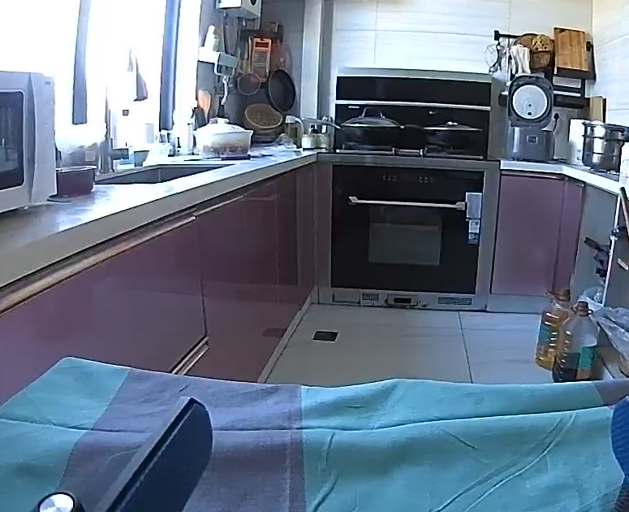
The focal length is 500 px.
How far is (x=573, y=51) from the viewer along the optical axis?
97.03 inches

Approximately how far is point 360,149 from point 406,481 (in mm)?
2298

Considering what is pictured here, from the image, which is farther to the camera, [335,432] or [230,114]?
[230,114]

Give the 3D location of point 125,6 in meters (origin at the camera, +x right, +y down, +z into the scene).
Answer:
(-0.821, -1.003, 1.777)

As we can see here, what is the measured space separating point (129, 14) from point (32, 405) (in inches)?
75.46

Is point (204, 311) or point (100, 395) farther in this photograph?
point (204, 311)

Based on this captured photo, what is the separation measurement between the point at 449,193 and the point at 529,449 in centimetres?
213.4

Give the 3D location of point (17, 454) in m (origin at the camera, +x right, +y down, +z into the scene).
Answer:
(-0.227, 0.141, 0.301)

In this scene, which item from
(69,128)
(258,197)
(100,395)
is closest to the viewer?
(100,395)

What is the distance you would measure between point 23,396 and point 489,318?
229.5 centimetres

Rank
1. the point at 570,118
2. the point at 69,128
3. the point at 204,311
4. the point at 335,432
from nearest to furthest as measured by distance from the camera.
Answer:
the point at 335,432 < the point at 204,311 < the point at 69,128 < the point at 570,118

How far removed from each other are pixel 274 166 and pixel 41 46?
929 mm

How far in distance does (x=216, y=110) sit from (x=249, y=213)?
1.08m

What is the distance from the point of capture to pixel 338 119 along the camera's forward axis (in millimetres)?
2738

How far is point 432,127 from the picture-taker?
8.022 ft

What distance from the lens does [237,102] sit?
2.62 m

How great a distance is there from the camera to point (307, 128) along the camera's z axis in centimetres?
272.1

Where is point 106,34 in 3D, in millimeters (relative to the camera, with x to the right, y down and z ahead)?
(-841, -837, 1693)

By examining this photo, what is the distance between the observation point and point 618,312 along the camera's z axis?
1544 millimetres

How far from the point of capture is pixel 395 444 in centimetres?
33.1

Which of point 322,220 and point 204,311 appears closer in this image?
point 204,311

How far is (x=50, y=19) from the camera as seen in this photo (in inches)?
52.80

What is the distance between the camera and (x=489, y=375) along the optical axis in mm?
1832
